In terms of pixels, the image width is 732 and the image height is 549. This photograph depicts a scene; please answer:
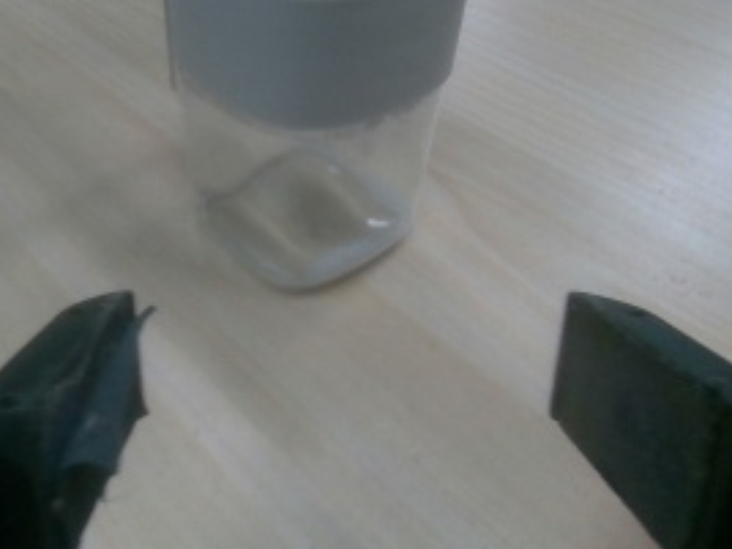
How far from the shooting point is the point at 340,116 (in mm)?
159

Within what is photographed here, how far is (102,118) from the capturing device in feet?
0.869

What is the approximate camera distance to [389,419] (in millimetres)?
179

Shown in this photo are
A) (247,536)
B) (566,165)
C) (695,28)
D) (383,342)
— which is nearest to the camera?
(247,536)

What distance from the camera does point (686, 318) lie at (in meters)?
0.222

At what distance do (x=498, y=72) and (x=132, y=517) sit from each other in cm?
28.5

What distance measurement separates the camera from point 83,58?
298 mm

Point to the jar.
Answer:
(310, 162)

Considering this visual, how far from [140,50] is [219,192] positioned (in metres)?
0.130

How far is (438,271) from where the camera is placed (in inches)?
8.76

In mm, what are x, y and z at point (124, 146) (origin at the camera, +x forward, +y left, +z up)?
(253, 107, 57)

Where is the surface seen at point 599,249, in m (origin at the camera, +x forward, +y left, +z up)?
(0.241, -0.089, 0.009)

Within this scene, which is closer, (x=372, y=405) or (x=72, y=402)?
(x=72, y=402)

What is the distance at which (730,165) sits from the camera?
0.962ft

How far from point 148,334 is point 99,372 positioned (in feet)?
0.383

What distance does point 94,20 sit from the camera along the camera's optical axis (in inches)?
12.87

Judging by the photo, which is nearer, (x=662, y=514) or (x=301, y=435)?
(x=662, y=514)

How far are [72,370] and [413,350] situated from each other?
13.8cm
